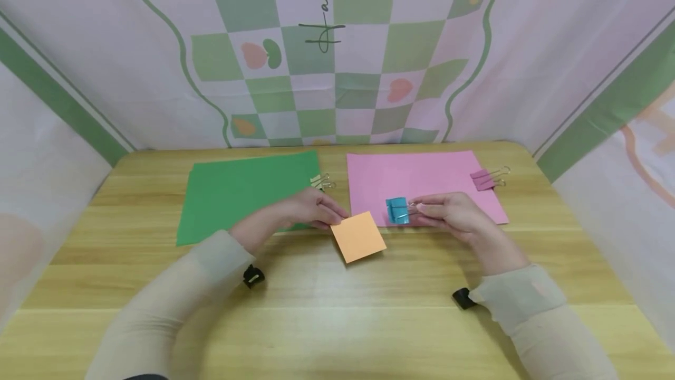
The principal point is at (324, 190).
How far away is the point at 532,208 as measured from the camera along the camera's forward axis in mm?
507

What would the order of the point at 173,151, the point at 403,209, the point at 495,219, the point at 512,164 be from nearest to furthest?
the point at 403,209 → the point at 495,219 → the point at 512,164 → the point at 173,151

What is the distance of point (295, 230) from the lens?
1.640ft

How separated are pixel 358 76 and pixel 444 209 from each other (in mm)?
304

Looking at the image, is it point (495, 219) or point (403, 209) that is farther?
point (495, 219)

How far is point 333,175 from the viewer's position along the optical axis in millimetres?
575

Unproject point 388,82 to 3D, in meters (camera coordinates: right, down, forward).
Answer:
(0.119, -0.223, 0.469)

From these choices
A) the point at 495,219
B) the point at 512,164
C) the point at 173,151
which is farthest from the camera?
the point at 173,151

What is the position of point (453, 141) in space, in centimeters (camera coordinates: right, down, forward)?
(31.9, -13.5, 62.6)

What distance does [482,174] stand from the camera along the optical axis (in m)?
0.541

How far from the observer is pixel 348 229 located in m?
0.433

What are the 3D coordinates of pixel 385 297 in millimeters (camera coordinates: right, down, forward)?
(99, 195, 409)

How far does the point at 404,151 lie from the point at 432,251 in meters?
0.276

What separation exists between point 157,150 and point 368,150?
541 millimetres

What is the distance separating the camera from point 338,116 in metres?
0.563

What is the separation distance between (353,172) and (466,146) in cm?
29.1

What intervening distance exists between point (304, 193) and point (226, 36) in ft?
0.989

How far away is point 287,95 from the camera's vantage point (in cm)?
51.0

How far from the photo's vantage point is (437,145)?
2.052 ft

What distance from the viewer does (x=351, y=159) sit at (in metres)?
0.595

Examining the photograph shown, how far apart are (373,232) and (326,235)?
0.314 feet

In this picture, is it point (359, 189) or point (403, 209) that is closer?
point (403, 209)

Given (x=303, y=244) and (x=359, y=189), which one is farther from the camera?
(x=359, y=189)
